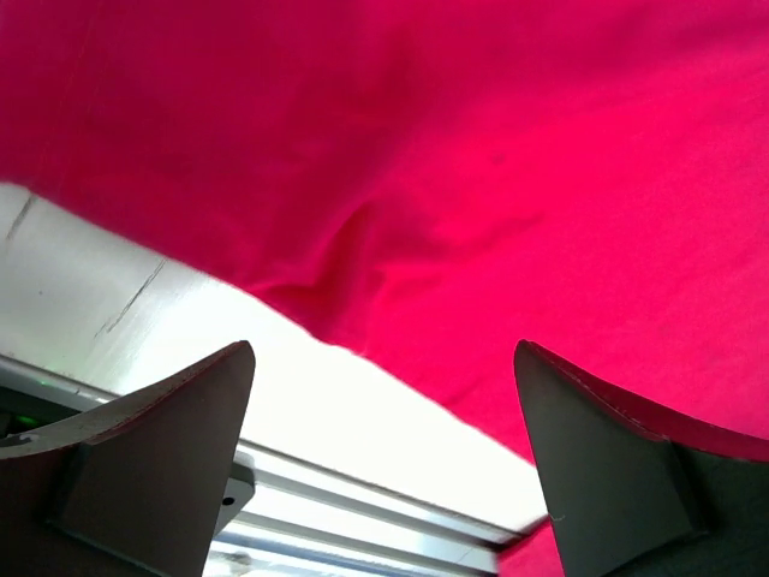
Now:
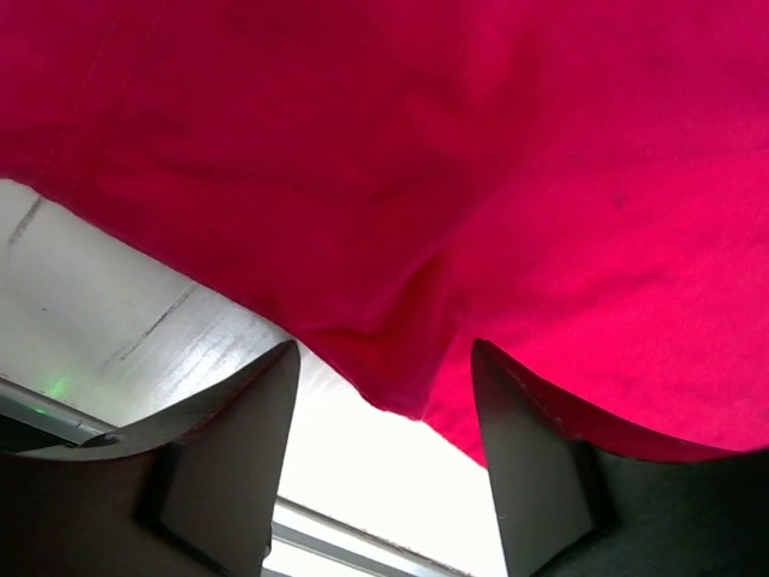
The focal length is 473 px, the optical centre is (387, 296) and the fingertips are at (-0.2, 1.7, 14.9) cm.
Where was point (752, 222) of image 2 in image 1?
[614, 168]
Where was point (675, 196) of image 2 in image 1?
[545, 152]
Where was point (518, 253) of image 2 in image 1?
[425, 208]
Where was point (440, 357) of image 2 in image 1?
[370, 300]
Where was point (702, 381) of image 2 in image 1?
[598, 306]
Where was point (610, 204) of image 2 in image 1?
[493, 163]
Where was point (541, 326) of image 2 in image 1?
[450, 267]
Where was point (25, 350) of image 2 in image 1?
[26, 331]
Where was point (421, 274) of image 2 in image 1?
[342, 233]
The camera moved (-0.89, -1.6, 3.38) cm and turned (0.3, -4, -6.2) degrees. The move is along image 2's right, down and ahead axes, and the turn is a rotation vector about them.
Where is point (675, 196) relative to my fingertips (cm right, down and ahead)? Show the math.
Match in image 1: (545, 152)
Lens distortion: small
With the camera's turn undone = (545, 152) rotated by (-0.3, 4, 6.2) degrees = (597, 171)
Parallax in x = 597 - 675 = -78 px
Pixels from centre = 597 - 387 = 210 px
Depth = (focal length * move right - pixels from centre * move ahead) / parallax = (473 * (-0.89) - 210 * 3.38) / (-78) = (-420.97 - 709.8) / (-78) = -1130.77 / (-78) = 14.5 cm
Right of the camera ~ 9.0 cm
Down from the camera ~ -3.1 cm
Offset = (right, down, depth) - fingertips = (9.0, -3.1, 14.5) - (-0.2, 1.7, 14.9) = (9.2, -4.8, -0.4) cm
If I closed now, would that point be between the fingertips? no
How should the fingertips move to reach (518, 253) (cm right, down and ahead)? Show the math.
Match in image 1: (425, 208)
Lens distortion: small
With the camera's turn undone = (425, 208) rotated by (-0.3, 4, 6.2) degrees = (468, 216)
Parallax in x = 468 - 518 = -50 px
Pixels from centre = 468 - 387 = 81 px
Depth = (focal length * move right - pixels from centre * move ahead) / parallax = (473 * (-0.89) - 81 * 3.38) / (-50) = (-420.97 - 273.78) / (-50) = -694.75 / (-50) = 13.9 cm
Right of the camera = (x - centre x) * depth / focal length = (518 - 387) * 13.9 / 473 = 3.8 cm
Down from the camera = (y - centre y) * depth / focal length = (253 - 296) * 13.9 / 473 = -1.3 cm
Offset = (right, down, depth) - fingertips = (3.8, -1.3, 13.9) - (-0.2, 1.7, 14.9) = (4.0, -3.0, -1.0) cm
If I closed now, would that point be between the fingertips? no
